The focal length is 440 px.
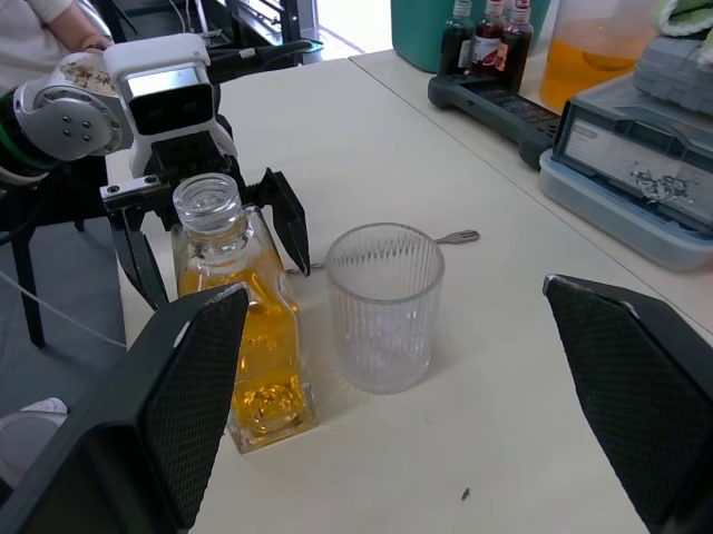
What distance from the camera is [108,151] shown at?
0.315 metres

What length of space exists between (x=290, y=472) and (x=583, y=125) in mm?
386

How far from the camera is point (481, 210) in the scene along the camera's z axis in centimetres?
43.4

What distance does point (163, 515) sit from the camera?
0.211ft

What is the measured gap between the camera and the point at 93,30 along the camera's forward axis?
3.329 ft

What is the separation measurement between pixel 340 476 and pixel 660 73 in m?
0.422

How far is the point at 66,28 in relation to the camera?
3.214ft

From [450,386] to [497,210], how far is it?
20.9 centimetres

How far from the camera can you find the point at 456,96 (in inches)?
21.62

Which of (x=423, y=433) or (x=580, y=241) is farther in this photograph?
(x=580, y=241)

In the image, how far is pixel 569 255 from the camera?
0.386 metres

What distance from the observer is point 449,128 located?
554 millimetres

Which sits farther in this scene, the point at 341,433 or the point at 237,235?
the point at 341,433

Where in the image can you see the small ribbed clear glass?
(383,305)

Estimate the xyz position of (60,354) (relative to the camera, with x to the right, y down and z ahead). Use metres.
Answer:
(-0.846, 0.256, 1.233)

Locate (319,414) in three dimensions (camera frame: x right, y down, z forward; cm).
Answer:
(-2.4, 9.7, 28.1)

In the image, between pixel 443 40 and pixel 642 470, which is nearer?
pixel 642 470

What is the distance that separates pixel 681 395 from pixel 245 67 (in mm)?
283
